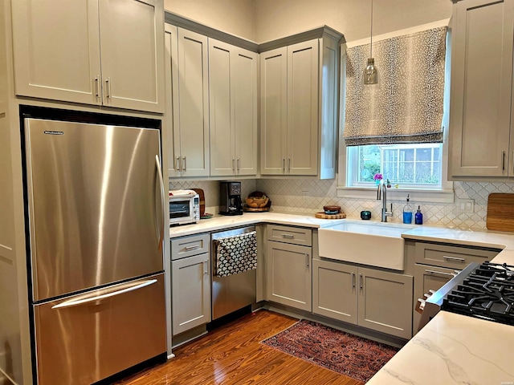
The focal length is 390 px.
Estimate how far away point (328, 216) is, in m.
3.674
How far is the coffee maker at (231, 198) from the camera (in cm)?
394.5
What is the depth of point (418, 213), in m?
3.307
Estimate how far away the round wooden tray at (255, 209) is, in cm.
419.1
